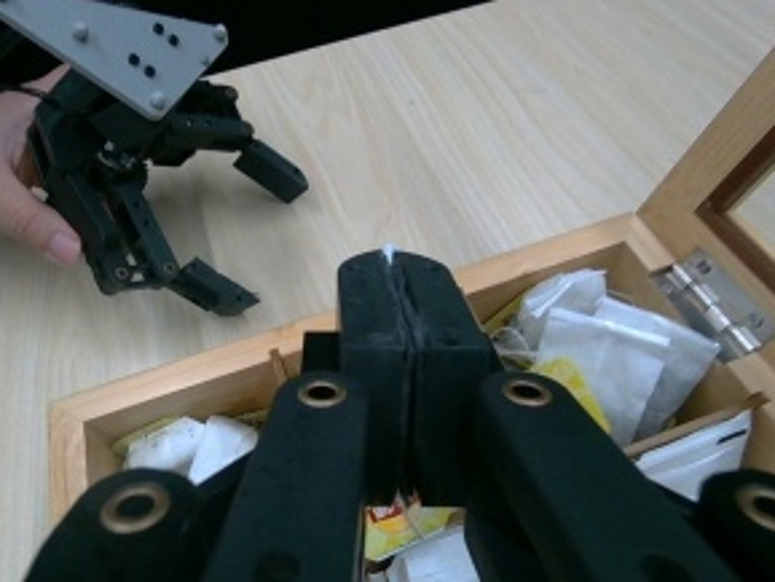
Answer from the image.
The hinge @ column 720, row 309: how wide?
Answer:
2 centimetres
